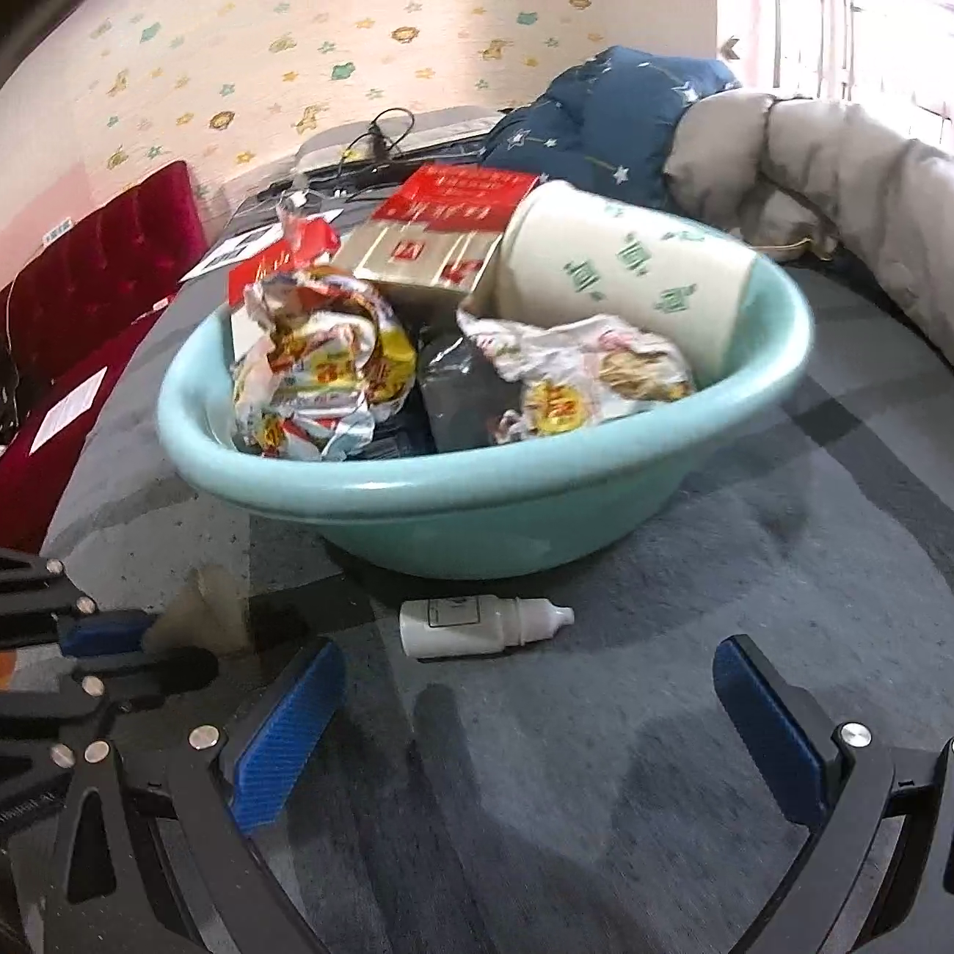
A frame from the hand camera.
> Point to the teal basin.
[467, 489]
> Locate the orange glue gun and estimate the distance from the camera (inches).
Not in frame
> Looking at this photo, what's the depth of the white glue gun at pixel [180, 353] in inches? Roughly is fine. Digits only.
White glue gun not found
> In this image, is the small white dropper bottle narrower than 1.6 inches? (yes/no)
Yes
